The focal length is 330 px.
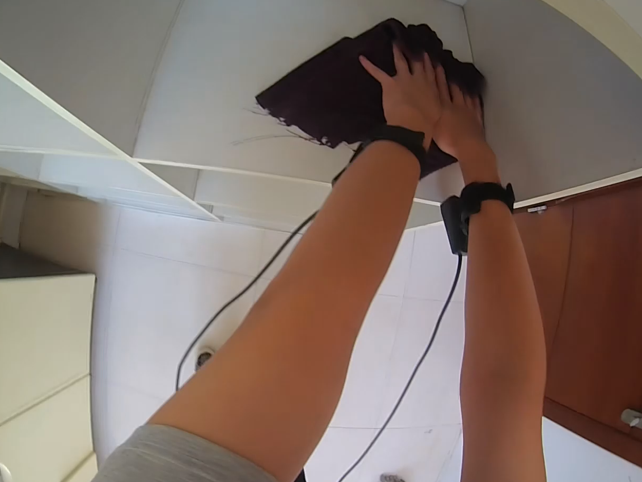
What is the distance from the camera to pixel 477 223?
308mm

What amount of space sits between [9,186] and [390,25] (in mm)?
1389

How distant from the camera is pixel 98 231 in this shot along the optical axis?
39.58 inches

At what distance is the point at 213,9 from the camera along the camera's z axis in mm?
367

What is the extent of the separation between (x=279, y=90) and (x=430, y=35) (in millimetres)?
251

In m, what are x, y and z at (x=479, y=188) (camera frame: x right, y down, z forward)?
(0.170, -0.052, 0.313)

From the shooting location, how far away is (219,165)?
371 millimetres

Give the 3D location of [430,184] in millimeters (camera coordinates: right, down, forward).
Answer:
(145, -72, 408)

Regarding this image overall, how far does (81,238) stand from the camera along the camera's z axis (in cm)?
99.2

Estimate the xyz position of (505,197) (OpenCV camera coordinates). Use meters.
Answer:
(0.200, -0.043, 0.306)

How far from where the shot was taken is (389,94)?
36.0cm

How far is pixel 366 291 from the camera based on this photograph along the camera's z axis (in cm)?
19.1

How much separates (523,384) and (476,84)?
0.411 m

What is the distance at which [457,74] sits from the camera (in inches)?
15.99

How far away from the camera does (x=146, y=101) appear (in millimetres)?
361
